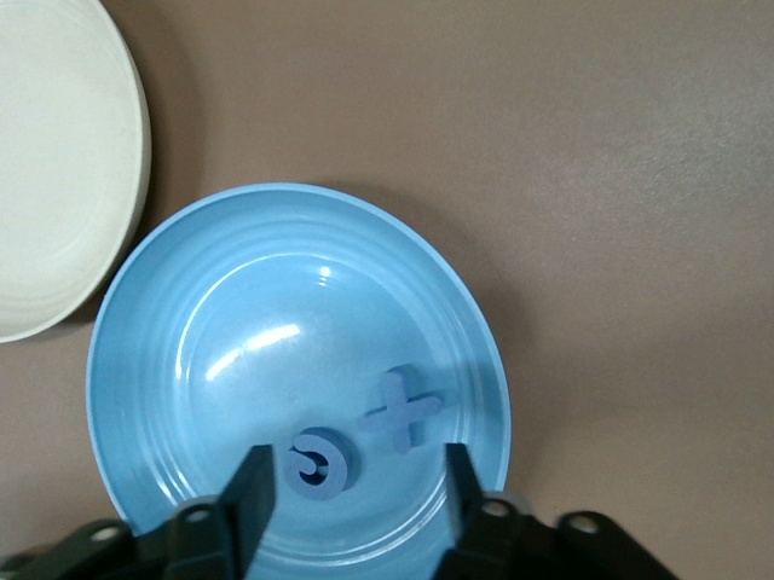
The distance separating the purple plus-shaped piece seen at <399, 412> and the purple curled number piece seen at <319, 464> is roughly 0.049m.
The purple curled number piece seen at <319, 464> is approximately 0.033m in width.
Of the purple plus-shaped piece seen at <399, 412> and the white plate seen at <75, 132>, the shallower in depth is the purple plus-shaped piece.
